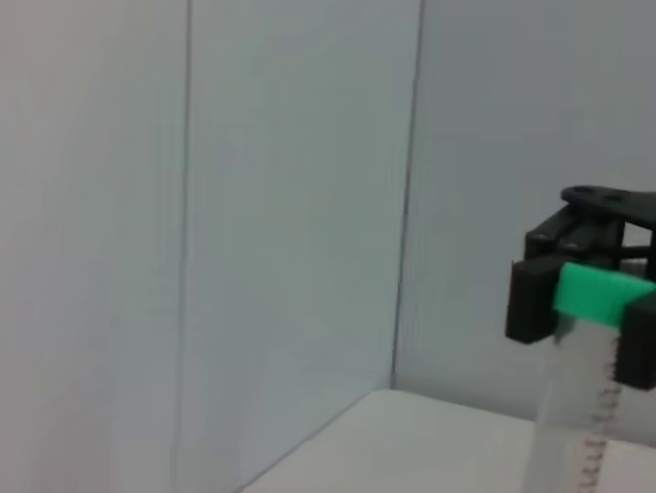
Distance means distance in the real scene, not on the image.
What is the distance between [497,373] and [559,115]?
251 mm

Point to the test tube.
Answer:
(570, 451)

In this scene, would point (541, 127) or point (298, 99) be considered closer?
point (298, 99)

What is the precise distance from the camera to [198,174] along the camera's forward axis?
1.686ft

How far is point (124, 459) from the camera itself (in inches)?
19.38

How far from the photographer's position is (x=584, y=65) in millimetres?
762

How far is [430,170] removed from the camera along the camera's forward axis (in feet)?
2.731

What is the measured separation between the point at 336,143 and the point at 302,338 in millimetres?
157

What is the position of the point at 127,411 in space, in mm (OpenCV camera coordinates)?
(-115, 95, 488)

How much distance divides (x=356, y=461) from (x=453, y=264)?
0.231 m

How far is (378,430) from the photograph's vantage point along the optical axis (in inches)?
30.19

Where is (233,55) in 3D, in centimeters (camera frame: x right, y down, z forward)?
(-5.8, -11.8, 52.9)

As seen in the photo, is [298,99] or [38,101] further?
[298,99]

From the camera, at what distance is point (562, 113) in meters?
0.776

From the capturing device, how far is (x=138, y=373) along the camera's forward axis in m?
0.492

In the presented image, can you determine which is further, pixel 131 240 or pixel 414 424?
pixel 414 424

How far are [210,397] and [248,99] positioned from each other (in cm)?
19.8

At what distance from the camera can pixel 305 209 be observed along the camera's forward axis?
65.1 cm
